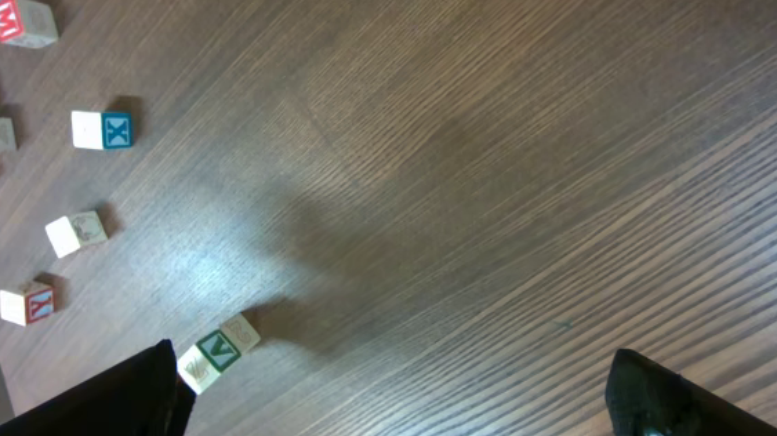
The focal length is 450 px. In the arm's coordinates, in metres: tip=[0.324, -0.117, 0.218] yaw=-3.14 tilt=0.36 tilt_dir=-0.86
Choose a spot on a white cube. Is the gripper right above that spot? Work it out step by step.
White cube: at (75, 232)
Where the gripper would land: (471, 208)
Error right in the picture ≈ -0.337 m
Error up in the picture ≈ -0.034 m
Picture right, in the arm's axes = (cos(yaw), sin(yaw)) = (cos(-3.14), sin(-3.14)) = (-1.000, -0.002)
Picture up, in the arm's axes = (-sin(yaw), cos(yaw)) = (0.002, -1.000)
Move = error right × picture right + error up × picture up = -0.337 × (-1.000, -0.002) + (-0.034) × (0.002, -1.000) = (0.337, 0.035) m
Goal = tip + move = (0.324, -0.117) + (0.337, 0.035) = (0.661, -0.082) m
Distance to move = √(0.337² + 0.035²) = 0.339 m
Lined up (within 0.02 m)? 0.339 ≥ 0.02, so no
